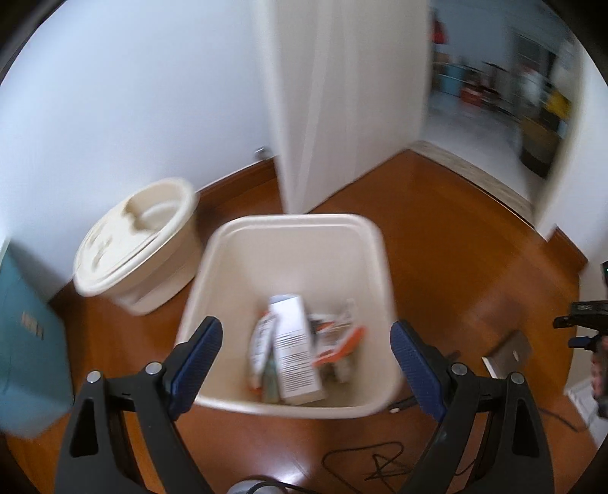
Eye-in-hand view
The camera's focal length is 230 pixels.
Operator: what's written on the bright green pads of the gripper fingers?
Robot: the pads are dark blue, not green, and no writing shows on them.
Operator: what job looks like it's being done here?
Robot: picking items from a bin
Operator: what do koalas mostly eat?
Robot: koalas mostly eat eucalyptus leaves.
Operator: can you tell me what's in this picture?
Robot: a two-fingered gripper is held over a cream bin with some packets and a box inside, in a room with a shiny reddish-brown floor and an open doorway.
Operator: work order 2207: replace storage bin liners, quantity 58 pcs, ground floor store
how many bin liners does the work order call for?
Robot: it calls for 58 pcs.
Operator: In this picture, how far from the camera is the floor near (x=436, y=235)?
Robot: approx. 60.9 cm
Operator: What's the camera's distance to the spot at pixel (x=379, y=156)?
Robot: approx. 85.7 cm
